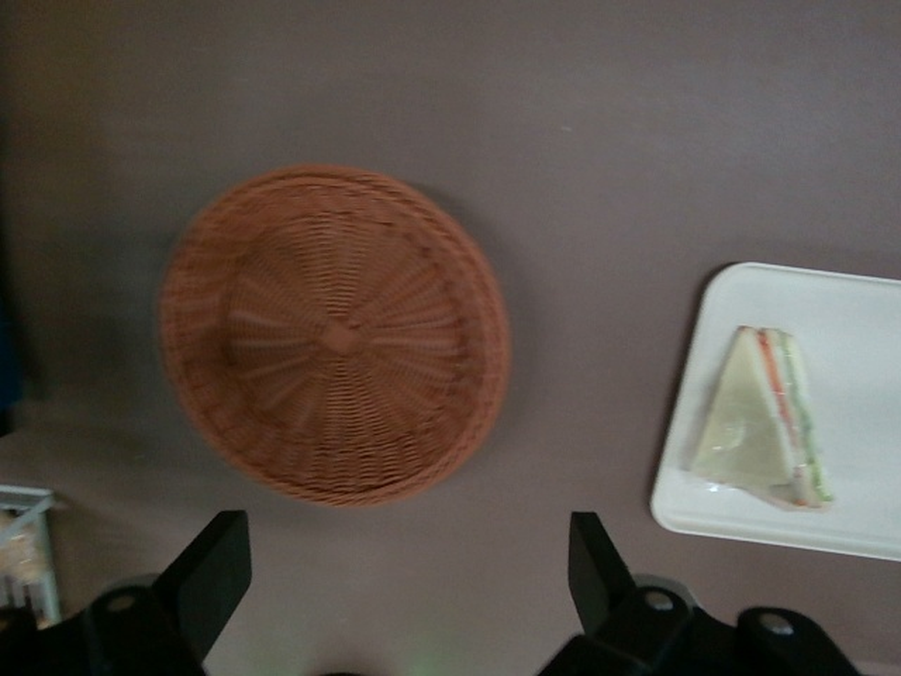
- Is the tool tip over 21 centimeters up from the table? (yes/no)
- yes
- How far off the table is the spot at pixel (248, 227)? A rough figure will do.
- 3 centimeters
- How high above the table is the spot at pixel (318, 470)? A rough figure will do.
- 3 centimeters
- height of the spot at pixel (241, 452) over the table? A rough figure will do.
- 5 centimeters
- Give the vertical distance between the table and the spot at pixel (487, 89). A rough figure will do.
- 0 centimeters
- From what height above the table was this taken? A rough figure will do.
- 47 centimeters
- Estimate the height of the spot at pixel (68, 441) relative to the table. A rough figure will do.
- 0 centimeters
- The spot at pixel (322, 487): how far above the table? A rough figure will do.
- 5 centimeters
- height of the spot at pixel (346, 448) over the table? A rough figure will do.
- 2 centimeters
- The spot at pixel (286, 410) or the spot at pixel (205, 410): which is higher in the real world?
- the spot at pixel (205, 410)
